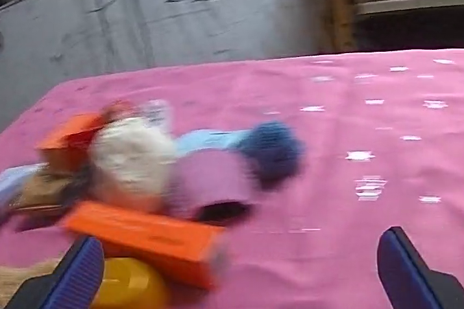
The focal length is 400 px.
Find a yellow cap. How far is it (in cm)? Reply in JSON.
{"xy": [128, 306], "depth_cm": 16.2}
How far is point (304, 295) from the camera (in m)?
0.171
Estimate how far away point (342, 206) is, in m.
0.213
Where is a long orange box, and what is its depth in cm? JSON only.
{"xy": [186, 251], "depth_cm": 17.8}
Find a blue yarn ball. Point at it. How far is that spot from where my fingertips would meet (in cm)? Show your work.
Where the fingertips would meet: pixel (239, 242), depth ≈ 12.9 cm
Blue yarn ball: pixel (272, 148), depth ≈ 23.6 cm
Forward = object depth - fingertip depth = 23.6 - 12.9 = 10.7 cm
Right of the fingertips ≈ 2.1 cm
Down from the fingertips ≈ -2.7 cm
Straight-line distance = √(forward² + right² + down²) = √(10.7² + 2.1² + (-2.7)²) = 11.2 cm
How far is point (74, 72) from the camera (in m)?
1.767
